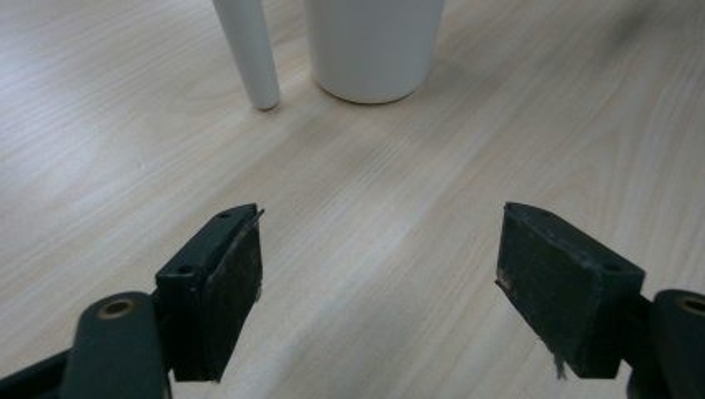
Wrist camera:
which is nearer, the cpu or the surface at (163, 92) Not in the image
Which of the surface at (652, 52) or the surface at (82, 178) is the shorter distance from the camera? surface at (82, 178)
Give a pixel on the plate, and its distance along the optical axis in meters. Plate not found
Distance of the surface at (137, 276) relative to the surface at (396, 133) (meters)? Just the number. 0.136
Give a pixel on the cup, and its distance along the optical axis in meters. (374, 50), 0.174 m
